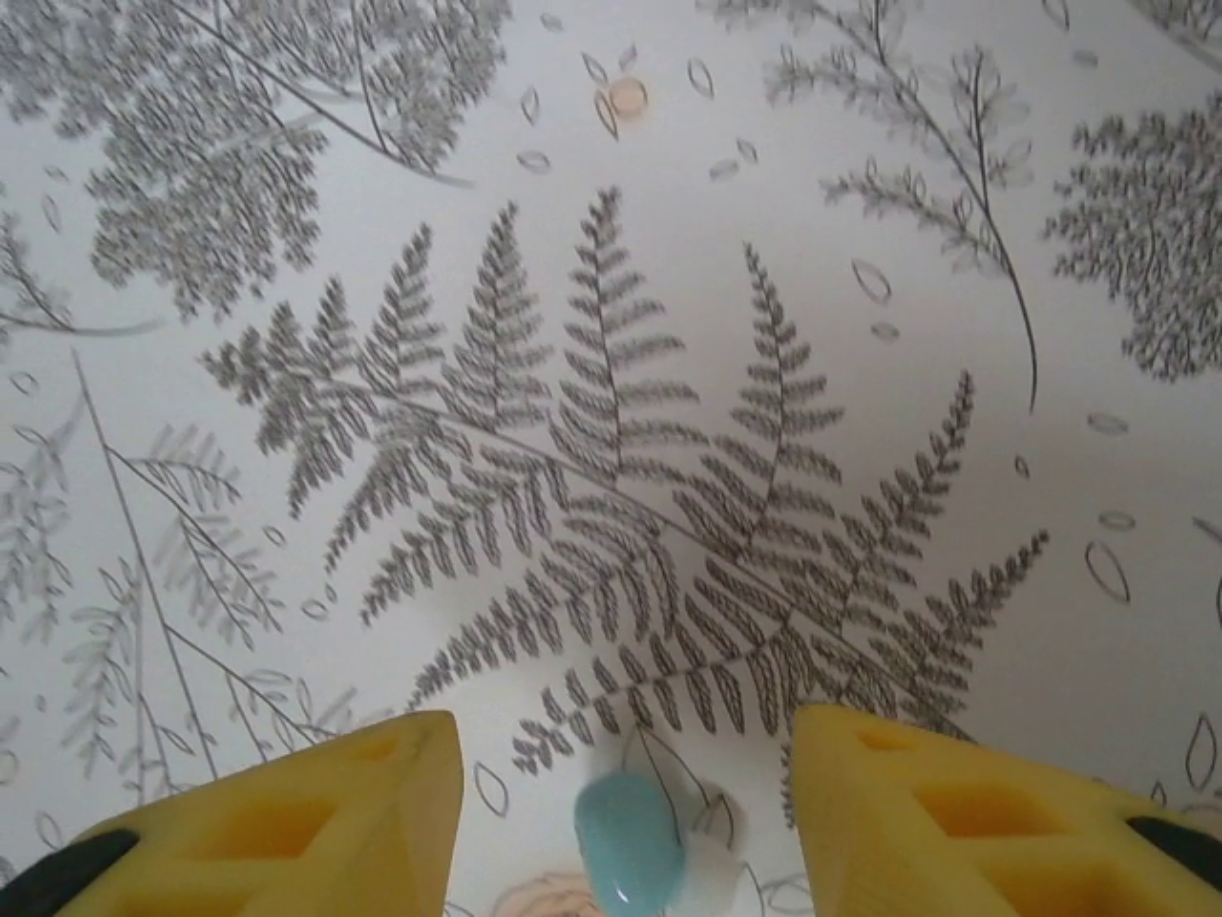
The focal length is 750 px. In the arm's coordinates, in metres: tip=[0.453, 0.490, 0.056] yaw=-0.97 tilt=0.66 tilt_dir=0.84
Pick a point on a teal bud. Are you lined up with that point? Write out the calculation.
Teal bud: at (623, 845)
Going straight down, the gripper lands at: (659, 708)
Offset right in the image ≈ -0.005 m
Offset up in the image ≈ -0.020 m
Image right, in the arm's axes = (cos(yaw), sin(yaw)) = (cos(-0.97), sin(-0.97)) = (0.565, -0.825)
Image up, in the arm's axes = (-sin(yaw), cos(yaw)) = (0.825, 0.565)
Move = offset right × image right + offset up × image up = -0.005 × (0.565, -0.825) + (-0.020) × (0.825, 0.565) = (-0.019, -0.007) m
New position = tip + move = (0.453, 0.490) + (-0.019, -0.007) = (0.434, 0.483) m
Length of the move = √((-0.019)² + (-0.007)²) = 0.02025 m
Lined up (within 0.02 m)? 0.02025 ≥ 0.02, so no
